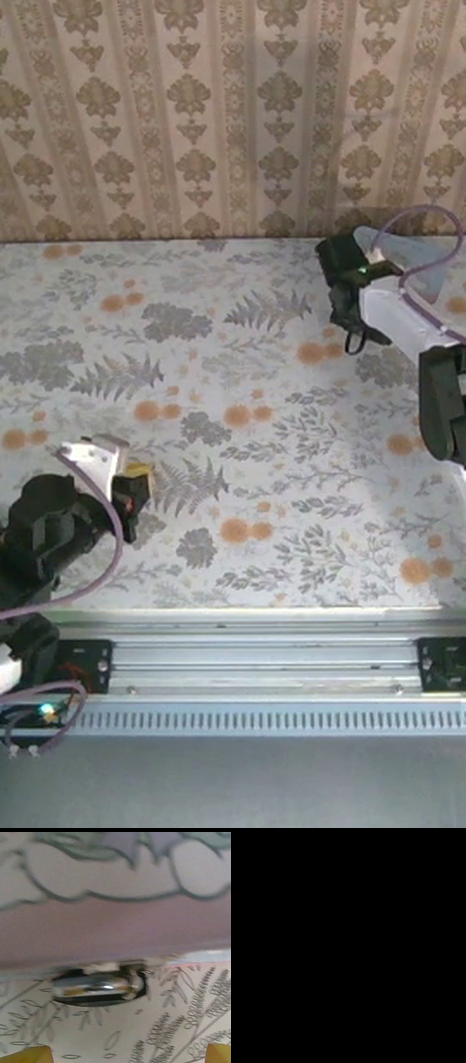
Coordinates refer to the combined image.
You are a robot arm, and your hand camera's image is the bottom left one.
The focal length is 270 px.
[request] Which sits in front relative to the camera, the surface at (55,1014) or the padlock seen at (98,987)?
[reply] Should be the padlock seen at (98,987).
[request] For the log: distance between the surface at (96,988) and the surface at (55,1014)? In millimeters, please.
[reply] Best guess: 53 mm.
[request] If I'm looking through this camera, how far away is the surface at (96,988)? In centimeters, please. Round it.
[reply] 7 cm or so.
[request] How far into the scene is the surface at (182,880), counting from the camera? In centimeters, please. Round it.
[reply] About 5 cm from the camera.
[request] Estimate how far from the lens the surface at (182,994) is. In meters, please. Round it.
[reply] It's about 0.12 m away.
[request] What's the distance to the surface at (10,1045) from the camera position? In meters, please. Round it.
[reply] It's about 0.11 m away.
